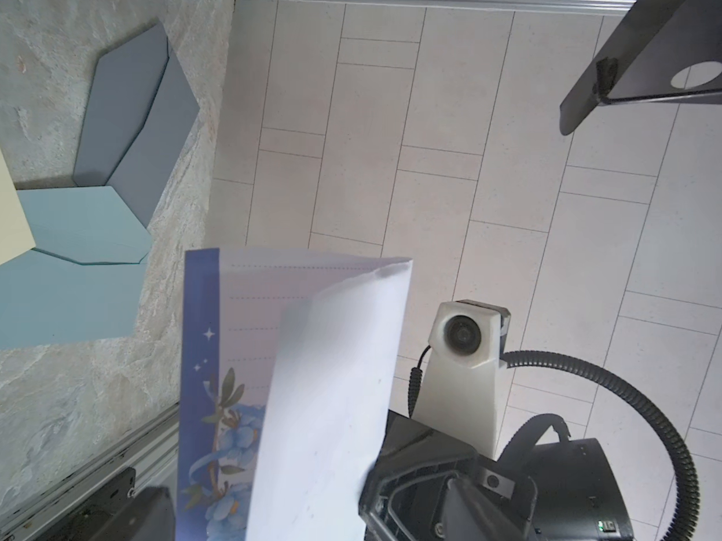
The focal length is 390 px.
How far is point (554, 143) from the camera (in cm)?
59.2
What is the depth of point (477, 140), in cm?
61.6
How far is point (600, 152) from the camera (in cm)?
57.9
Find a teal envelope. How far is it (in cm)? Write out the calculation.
Position in the image: (62, 294)
Edges: (46, 189), (54, 343)
Apparent size = sqrt((54 - 46)^2 + (343 - 189)^2) = 154 px
True size: about 15.0 cm
Distance = focal length * true size / apparent size = 390 * 15.0 / 154 = 38.0 cm
